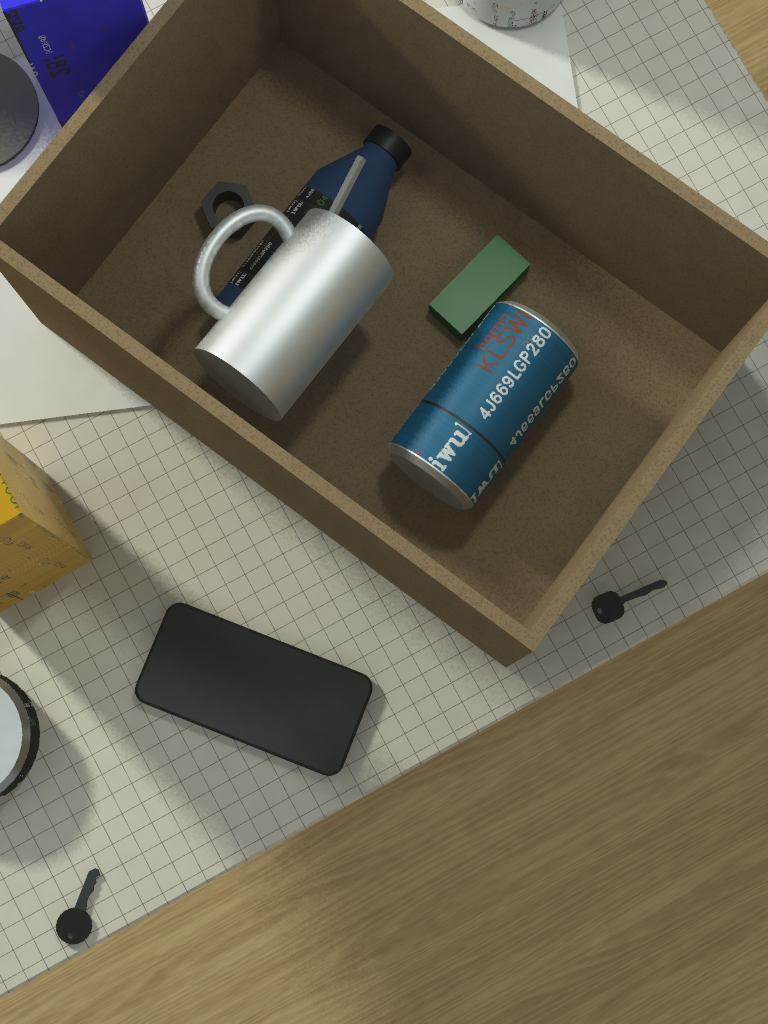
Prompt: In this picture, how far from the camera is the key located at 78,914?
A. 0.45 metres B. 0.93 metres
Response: B

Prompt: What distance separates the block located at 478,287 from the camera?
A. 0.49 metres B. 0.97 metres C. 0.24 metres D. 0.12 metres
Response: B

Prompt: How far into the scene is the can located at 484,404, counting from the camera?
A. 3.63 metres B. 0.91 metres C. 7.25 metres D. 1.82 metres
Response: B

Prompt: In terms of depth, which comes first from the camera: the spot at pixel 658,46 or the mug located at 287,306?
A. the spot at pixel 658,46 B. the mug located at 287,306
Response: B

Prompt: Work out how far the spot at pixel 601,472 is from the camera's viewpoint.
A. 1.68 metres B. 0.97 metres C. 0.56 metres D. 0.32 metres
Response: B

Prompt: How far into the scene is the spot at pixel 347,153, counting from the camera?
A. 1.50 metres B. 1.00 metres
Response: B

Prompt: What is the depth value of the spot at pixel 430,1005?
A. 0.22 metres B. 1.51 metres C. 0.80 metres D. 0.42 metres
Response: B

